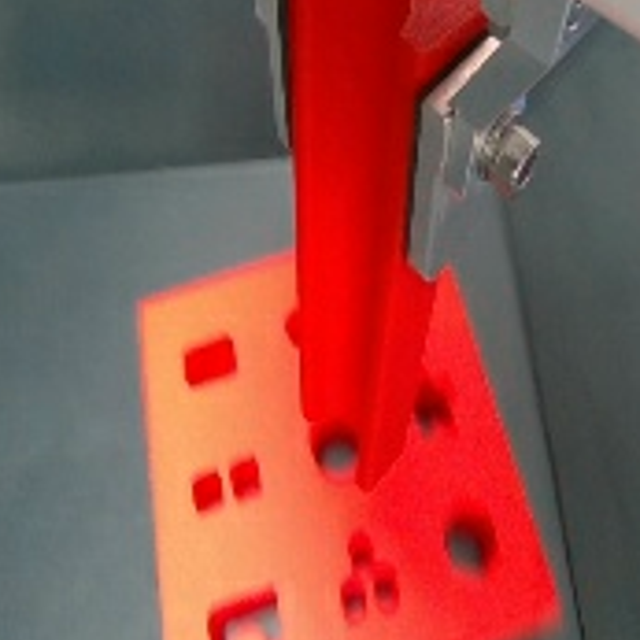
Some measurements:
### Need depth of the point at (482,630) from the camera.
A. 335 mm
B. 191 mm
A

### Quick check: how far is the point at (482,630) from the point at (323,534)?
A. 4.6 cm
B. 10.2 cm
B

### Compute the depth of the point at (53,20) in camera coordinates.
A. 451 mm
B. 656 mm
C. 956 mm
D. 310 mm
A

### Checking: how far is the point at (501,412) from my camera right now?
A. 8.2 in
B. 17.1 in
B

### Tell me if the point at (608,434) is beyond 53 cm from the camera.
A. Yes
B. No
B

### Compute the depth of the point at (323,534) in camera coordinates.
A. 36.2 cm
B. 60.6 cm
A

